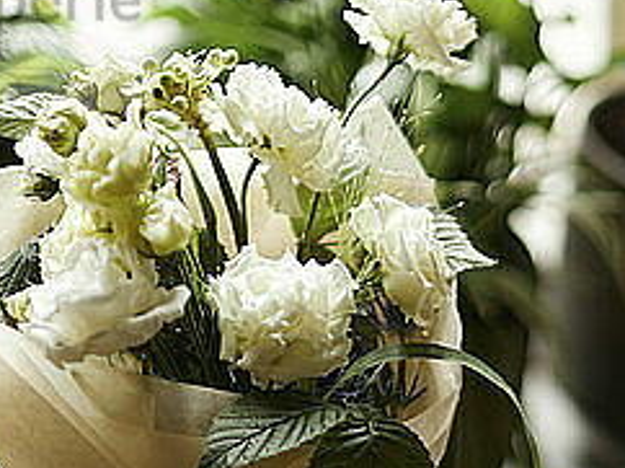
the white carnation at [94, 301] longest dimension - 7.5 centimeters
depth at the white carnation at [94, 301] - 91.0 centimeters
